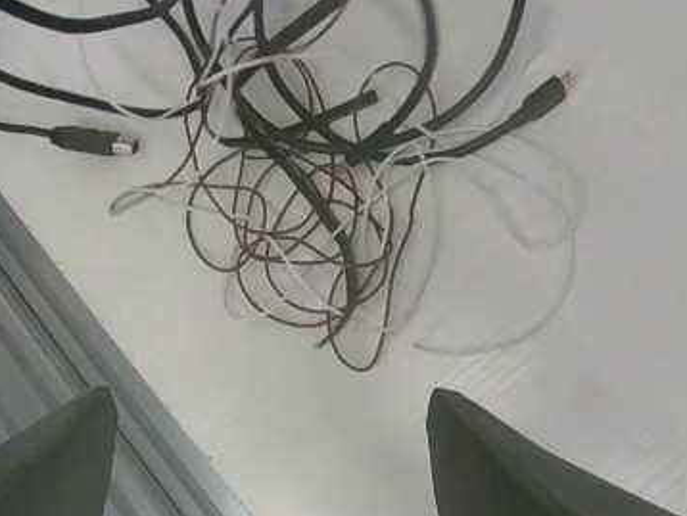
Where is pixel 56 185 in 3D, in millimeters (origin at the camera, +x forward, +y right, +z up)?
(448, -175, 44)

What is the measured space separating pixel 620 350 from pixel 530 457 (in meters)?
0.263

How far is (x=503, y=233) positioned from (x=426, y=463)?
11.8 cm

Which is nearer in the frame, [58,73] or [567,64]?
[567,64]

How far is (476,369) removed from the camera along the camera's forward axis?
36.4 centimetres

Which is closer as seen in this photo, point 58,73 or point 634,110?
point 634,110

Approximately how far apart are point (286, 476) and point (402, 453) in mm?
60

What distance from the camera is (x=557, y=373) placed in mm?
355

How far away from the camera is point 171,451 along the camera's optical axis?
1.283 ft

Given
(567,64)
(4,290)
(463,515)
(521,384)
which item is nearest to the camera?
(463,515)

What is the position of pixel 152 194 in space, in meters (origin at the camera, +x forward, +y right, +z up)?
(0.430, -0.111, 0.036)

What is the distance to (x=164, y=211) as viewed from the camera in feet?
1.396

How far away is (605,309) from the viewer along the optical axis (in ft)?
1.171

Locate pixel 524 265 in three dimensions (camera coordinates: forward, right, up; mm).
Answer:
(370, 86, -5)

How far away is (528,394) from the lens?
0.355m

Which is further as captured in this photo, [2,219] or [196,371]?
[2,219]

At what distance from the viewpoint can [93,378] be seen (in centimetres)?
41.3

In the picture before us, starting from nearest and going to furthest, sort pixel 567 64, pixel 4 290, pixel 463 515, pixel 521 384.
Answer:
pixel 463 515, pixel 521 384, pixel 567 64, pixel 4 290

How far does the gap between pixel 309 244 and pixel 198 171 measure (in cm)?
8.1

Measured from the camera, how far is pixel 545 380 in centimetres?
35.5

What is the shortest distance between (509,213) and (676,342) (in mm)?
96

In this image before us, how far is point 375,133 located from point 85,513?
307mm

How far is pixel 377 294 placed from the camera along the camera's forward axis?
384 mm
